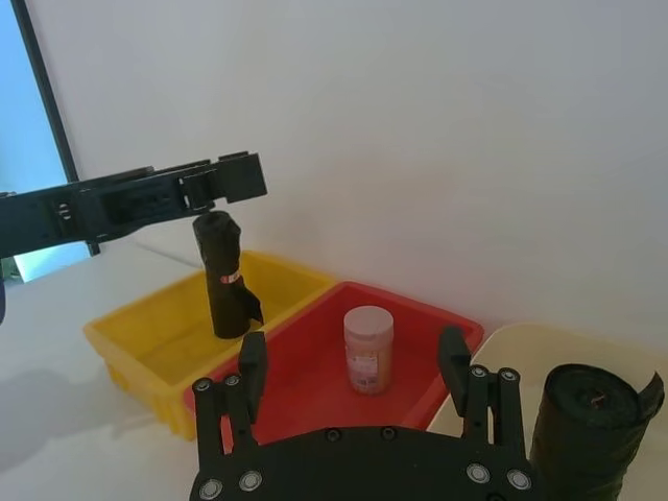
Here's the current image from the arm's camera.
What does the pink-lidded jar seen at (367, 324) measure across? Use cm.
around 4.5 cm
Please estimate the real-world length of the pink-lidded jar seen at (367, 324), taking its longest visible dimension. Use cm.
around 8.9 cm
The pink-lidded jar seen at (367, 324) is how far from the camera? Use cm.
around 40.3 cm
